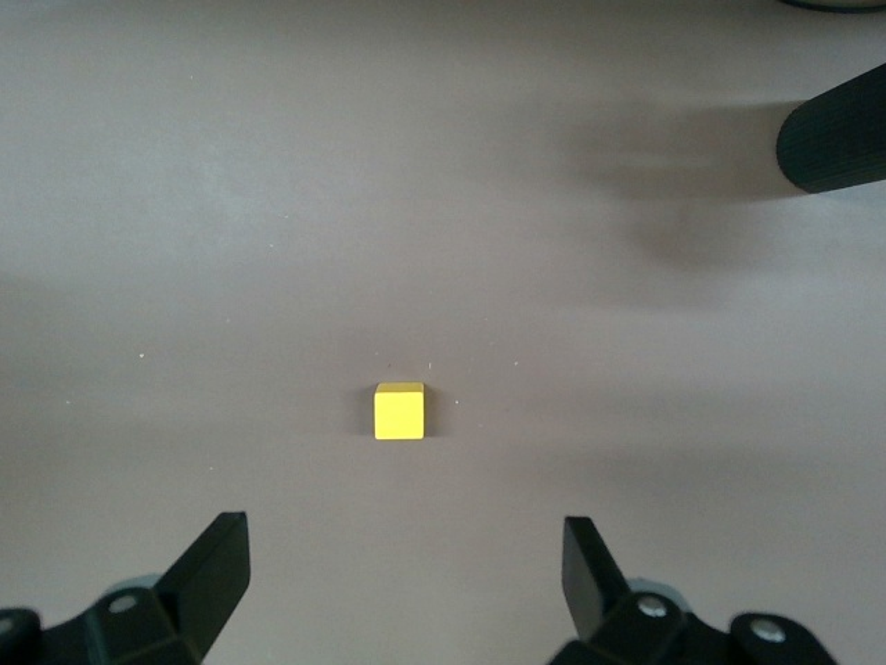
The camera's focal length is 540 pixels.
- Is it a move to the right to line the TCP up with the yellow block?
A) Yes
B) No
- B
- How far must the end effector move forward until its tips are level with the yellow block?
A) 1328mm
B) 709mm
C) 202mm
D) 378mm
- D
